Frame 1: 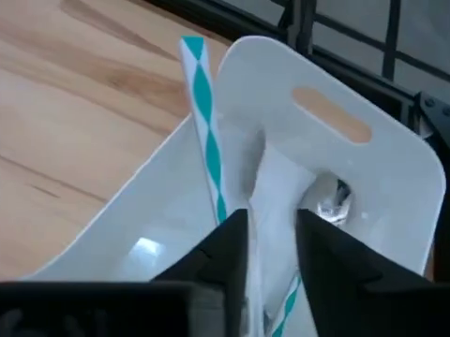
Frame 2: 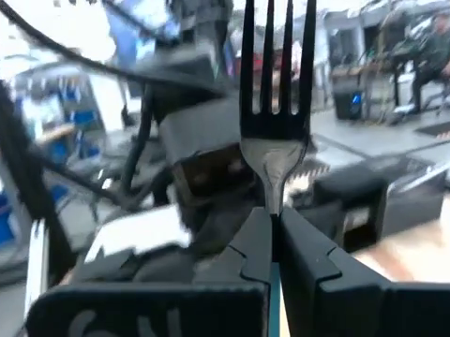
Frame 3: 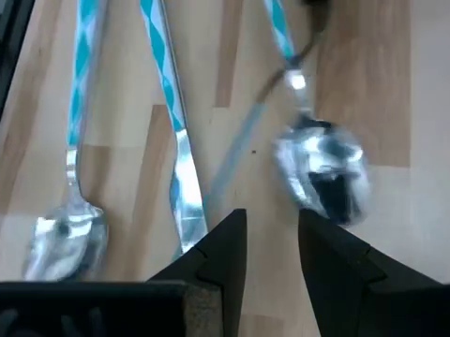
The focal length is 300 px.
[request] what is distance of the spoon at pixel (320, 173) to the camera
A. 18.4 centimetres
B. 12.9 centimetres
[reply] B. 12.9 centimetres
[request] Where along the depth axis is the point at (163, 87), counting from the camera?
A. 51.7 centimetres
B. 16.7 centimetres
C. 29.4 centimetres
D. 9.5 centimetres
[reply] B. 16.7 centimetres
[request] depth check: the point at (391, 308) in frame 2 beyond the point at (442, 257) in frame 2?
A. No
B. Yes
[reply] A. No
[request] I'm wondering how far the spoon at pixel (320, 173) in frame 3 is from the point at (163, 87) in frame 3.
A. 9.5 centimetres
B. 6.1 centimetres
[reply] A. 9.5 centimetres
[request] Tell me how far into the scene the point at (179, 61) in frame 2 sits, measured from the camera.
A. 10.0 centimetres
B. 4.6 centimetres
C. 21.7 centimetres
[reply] C. 21.7 centimetres
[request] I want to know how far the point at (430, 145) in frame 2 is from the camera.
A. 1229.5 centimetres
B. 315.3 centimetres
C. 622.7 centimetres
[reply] B. 315.3 centimetres
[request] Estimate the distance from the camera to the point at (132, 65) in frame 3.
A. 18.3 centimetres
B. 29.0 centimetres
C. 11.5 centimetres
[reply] A. 18.3 centimetres
